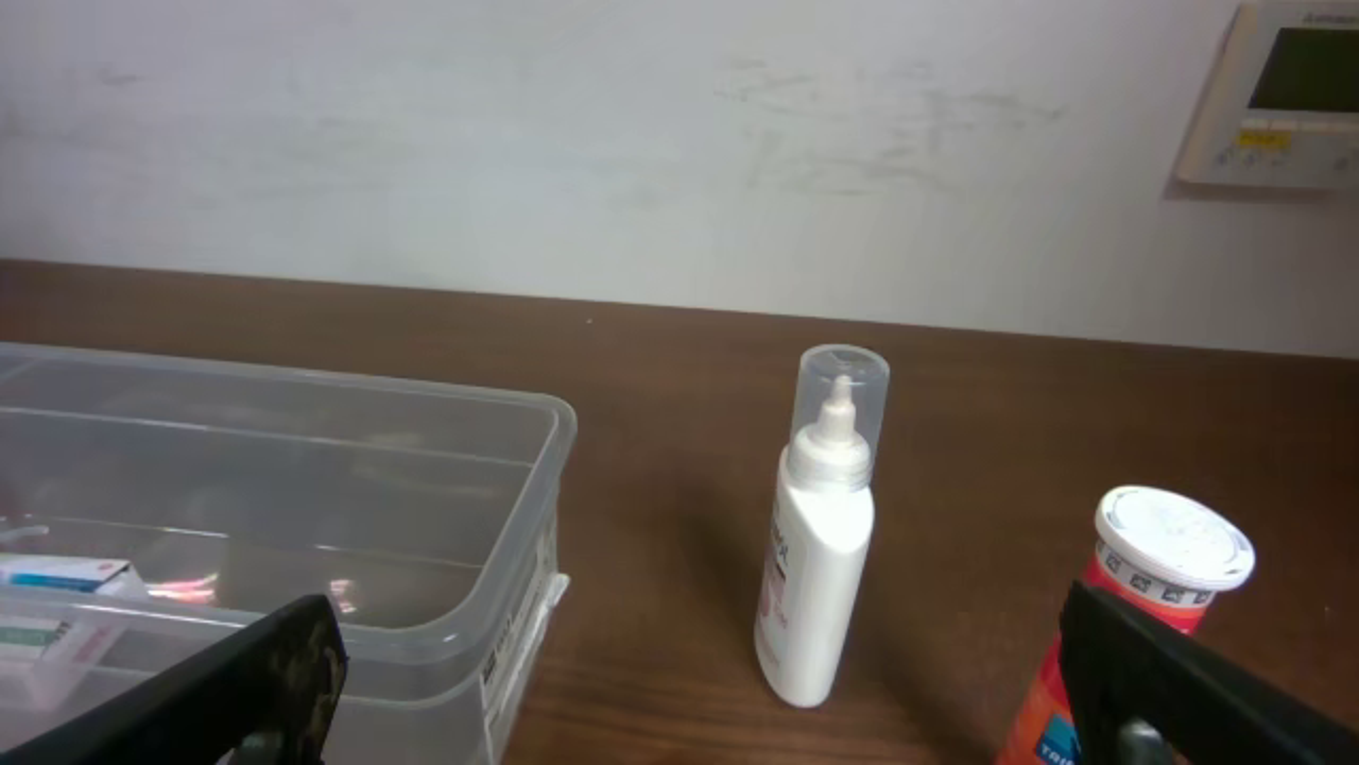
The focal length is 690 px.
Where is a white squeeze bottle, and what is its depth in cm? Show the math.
Location: (822, 502)
Edge pixels: (773, 519), (870, 533)
Span in pixels = sqrt((870 - 773)**2 + (533 - 519)**2) = 98 px
Actual span ~ 3.4 cm
Depth = focal length * actual span / span in pixels = 690 * 3.4 / 98 = 23.9 cm
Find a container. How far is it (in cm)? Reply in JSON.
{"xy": [281, 485], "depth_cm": 32.4}
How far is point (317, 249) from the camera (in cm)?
64.2
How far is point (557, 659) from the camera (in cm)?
29.2
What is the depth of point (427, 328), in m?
0.576
